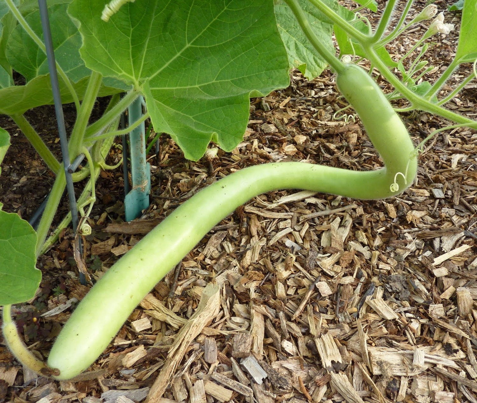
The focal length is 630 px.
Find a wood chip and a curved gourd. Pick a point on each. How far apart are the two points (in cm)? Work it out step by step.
Wood chip: pixel (187, 337), depth ≈ 77.3 cm
Curved gourd: pixel (222, 204), depth ≈ 85.4 cm
Difference across the image ≈ 16.8 cm
Depth difference = 85.4 - 77.3 = 8.1 cm
Total distance = √(difference across the image² + depth difference²) = √(16.8² + 8.1²) = 18.7 cm
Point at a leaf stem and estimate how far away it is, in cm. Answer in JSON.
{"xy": [50, 209], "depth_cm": 75.4}
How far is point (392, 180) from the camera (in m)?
0.875
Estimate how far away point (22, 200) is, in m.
0.934
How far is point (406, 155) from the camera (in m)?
0.838
